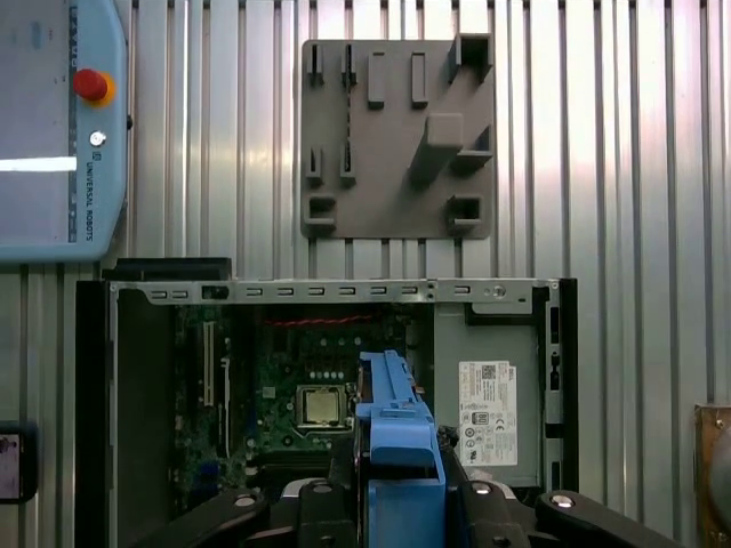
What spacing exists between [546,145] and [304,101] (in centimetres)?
27.0

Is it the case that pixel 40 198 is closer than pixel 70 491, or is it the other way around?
pixel 40 198

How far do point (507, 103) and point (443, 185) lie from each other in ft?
0.390

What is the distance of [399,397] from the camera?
0.180 meters

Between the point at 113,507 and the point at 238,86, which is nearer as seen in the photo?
the point at 113,507

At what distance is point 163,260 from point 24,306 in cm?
25.7

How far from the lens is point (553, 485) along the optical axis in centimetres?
32.3

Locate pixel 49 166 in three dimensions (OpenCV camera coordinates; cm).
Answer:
(-32.1, -11.7, 45.8)

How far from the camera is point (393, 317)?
0.477 meters

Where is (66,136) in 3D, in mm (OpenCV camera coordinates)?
(-303, -147, 456)

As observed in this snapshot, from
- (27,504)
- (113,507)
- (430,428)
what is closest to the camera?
(430,428)

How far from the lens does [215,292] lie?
12.59 inches

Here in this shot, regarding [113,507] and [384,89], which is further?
[384,89]

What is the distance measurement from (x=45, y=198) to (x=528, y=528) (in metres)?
0.526

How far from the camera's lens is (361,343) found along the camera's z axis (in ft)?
1.556

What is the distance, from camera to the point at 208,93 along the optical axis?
1.624 ft

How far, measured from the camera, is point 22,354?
490 mm

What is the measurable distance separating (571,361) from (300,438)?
282 mm

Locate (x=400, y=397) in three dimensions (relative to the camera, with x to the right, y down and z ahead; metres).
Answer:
(0.014, 0.047, 0.180)

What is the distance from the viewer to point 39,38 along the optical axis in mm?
460

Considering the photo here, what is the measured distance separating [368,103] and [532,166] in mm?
193

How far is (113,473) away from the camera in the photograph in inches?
12.74

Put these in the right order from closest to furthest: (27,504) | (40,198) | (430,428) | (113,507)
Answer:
(430,428) → (113,507) → (40,198) → (27,504)
